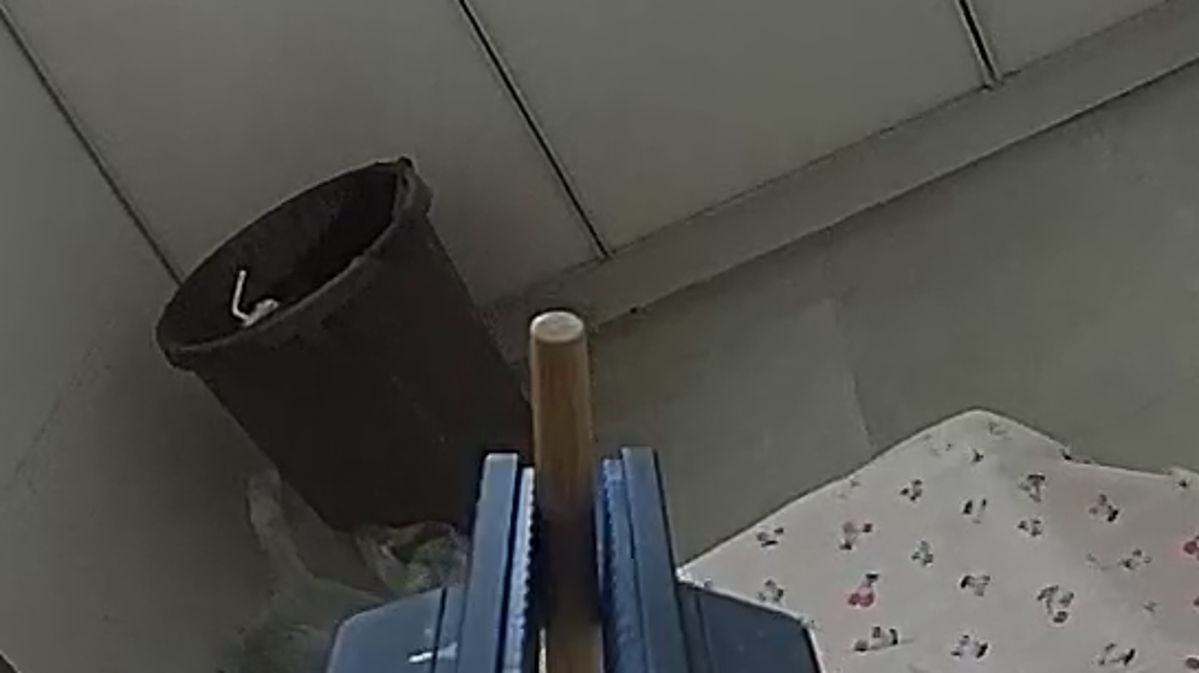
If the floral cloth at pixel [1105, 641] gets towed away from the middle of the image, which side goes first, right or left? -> right
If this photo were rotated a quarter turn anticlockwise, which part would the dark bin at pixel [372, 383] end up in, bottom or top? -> bottom
